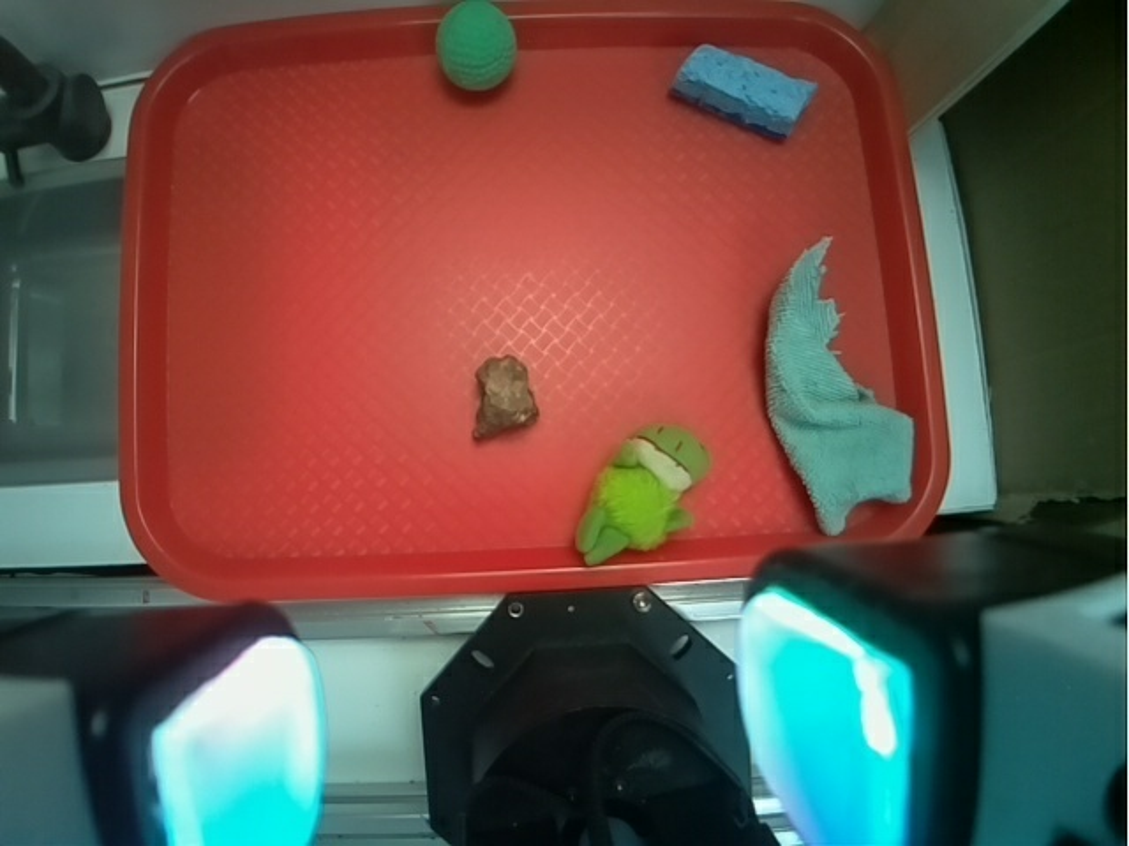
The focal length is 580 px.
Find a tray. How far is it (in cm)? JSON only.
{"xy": [316, 263], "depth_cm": 29.4}
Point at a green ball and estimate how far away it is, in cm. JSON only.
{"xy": [478, 44], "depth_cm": 27.6}
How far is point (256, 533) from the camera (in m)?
0.282
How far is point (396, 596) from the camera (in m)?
0.271
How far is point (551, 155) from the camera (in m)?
0.300
